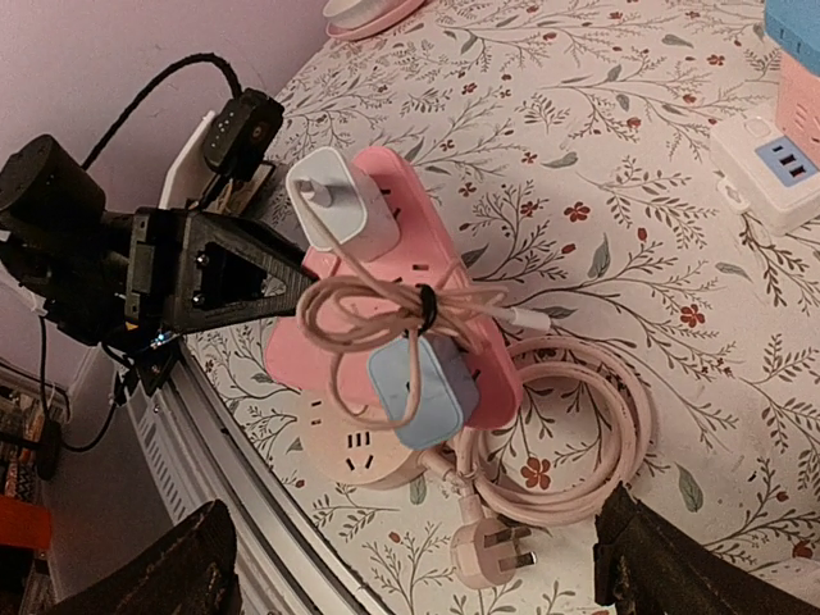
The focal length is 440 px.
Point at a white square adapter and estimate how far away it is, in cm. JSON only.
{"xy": [340, 192], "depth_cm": 16.9}
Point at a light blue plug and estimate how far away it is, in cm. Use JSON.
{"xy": [449, 402], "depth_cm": 15.3}
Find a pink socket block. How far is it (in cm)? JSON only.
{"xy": [426, 253], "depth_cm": 20.0}
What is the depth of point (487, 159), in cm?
33.5
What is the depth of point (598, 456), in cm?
20.5
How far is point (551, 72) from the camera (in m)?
0.34
